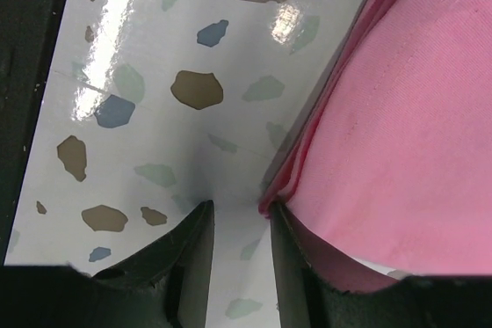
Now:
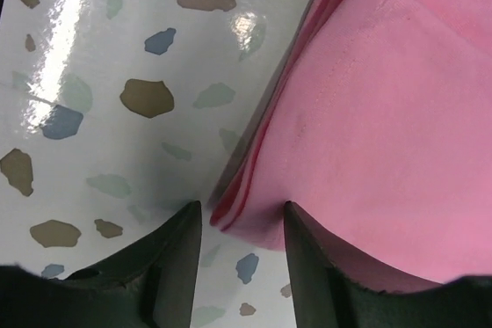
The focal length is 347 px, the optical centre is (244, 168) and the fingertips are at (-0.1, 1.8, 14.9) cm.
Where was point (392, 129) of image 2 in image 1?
[448, 128]
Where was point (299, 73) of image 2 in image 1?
[352, 68]
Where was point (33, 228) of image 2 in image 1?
[85, 211]
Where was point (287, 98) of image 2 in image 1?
[339, 95]
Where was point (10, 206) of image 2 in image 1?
[65, 190]
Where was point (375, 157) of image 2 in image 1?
[427, 157]
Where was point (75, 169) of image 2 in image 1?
[125, 157]
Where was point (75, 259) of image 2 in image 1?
[121, 244]
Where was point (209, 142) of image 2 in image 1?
[255, 136]
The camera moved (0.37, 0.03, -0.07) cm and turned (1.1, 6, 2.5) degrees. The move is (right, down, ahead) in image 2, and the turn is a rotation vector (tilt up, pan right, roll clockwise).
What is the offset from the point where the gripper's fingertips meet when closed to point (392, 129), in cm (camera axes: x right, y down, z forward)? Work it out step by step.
Same point in image 1: (448, 128)
Lens distortion: small
Without the rotation = (448, 128) rotated by (-1.1, -6, -2.5) degrees = (400, 129)
Disparity in x = 400 - 392 = 8 px, too small to triangulate
Depth by eye ≈ 15.2 cm
Right of the camera = (x - centre x) * depth / focal length = (392 - 244) * 15.2 / 347 = 6.5 cm
Down from the camera = (y - centre y) * depth / focal length = (129 - 168) * 15.2 / 347 = -1.7 cm
From the fingertips = (right, down, depth) - fingertips = (6.5, -1.7, 15.2) - (-0.1, 1.8, 14.9) = (6.6, -3.5, 0.3) cm
Is that point where the fingertips would close? no
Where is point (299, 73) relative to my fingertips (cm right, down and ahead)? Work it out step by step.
Same point in image 1: (352, 68)
Lens distortion: small
Without the rotation = (352, 68) rotated by (-1.1, -6, -2.5) degrees = (309, 74)
Disparity in x = 309 - 299 = 10 px
Pixels from centre = 309 - 244 = 65 px
Depth = (focal length * move right - pixels from centre * move ahead) / disparity = (347 * 0.37 - 65 * (-0.07)) / 10 = (128.39 - (-4.55)) / 10 = 132.94 / 10 = 13.3 cm
Right of the camera = (x - centre x) * depth / focal length = (299 - 244) * 13.3 / 347 = 2.1 cm
Down from the camera = (y - centre y) * depth / focal length = (73 - 168) * 13.3 / 347 = -3.6 cm
From the fingertips = (right, down, depth) - fingertips = (2.1, -3.6, 13.3) - (-0.1, 1.8, 14.9) = (2.2, -5.4, -1.6) cm
Is that point where the fingertips would close? no
